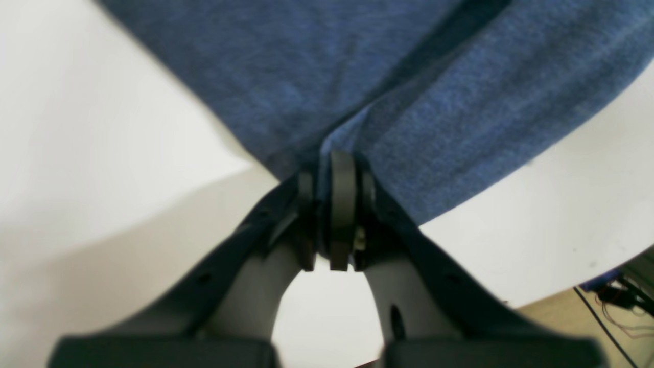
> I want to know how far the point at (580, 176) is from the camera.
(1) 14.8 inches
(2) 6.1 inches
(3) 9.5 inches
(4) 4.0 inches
2
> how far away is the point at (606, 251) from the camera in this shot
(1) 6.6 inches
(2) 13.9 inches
1
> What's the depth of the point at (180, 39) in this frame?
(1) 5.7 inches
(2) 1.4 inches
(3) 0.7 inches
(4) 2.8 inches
1
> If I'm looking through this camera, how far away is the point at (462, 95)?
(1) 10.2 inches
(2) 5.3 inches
2
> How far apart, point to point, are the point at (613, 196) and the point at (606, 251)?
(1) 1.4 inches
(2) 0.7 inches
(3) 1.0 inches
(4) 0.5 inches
1
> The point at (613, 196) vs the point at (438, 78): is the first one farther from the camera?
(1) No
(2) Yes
2
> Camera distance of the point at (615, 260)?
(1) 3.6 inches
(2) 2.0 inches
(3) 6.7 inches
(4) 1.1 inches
3
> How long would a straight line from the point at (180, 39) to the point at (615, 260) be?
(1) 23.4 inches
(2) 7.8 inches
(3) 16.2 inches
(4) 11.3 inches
4
